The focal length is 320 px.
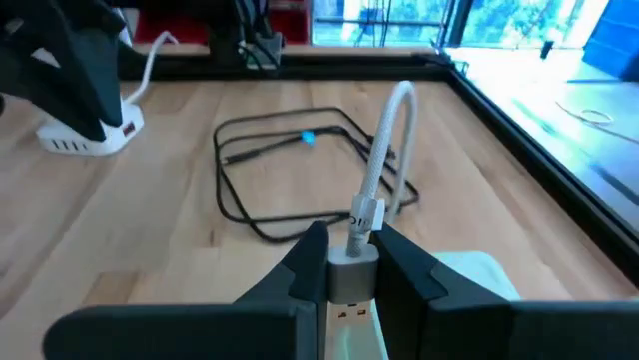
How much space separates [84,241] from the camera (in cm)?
26.2

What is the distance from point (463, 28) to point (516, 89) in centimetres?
90.9

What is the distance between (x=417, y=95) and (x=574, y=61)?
3.978m

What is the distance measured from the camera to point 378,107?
462mm

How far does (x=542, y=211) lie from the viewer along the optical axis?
0.307m

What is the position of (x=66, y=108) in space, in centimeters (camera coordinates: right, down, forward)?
(-13.9, -4.0, 17.6)

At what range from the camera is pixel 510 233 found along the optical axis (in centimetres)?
28.4

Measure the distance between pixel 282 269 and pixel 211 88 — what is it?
48.2cm

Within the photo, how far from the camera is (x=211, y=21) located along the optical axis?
1.528 ft

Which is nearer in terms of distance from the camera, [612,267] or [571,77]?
[612,267]

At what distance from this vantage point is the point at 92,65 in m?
0.179

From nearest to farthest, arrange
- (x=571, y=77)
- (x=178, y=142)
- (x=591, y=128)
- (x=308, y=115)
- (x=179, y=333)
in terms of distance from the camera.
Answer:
(x=179, y=333) < (x=178, y=142) < (x=308, y=115) < (x=591, y=128) < (x=571, y=77)

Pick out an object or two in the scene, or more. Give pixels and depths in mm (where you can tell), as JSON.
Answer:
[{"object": "black cable", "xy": [261, 151]}, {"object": "silver USB plug", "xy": [351, 283], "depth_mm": 87}]

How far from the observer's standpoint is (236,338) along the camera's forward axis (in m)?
0.035

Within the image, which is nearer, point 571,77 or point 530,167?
point 530,167

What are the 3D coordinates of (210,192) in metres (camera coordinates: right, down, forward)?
(-0.106, 0.011, 0.313)

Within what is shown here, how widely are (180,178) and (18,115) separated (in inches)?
10.88

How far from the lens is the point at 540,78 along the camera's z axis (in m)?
2.981
